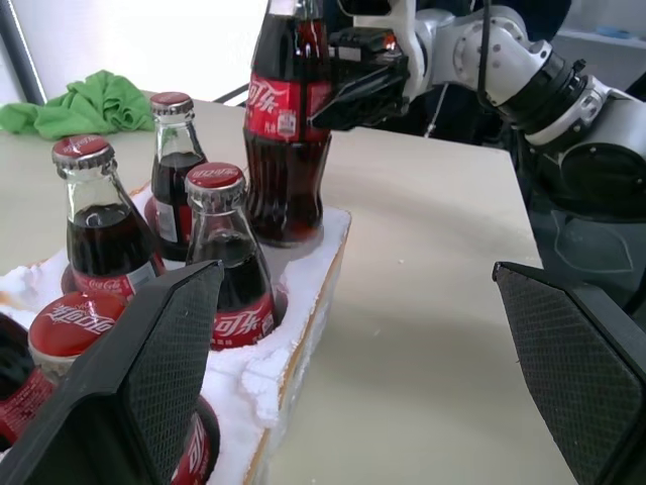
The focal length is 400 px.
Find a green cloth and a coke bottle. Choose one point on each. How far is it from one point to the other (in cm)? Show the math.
Green cloth: pixel (102, 105), depth ≈ 63.9 cm
Coke bottle: pixel (178, 151), depth ≈ 28.3 cm
Difference in the image plane ≈ 29.4 cm
Depth difference = 63.9 − 28.3 = 35.6 cm
Distance = √(difference in the image plane² + depth difference²) = √(29.4² + 35.6²) = 46.2 cm
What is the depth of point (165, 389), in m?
0.07
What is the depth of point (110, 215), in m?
0.22
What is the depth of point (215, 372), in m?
0.21
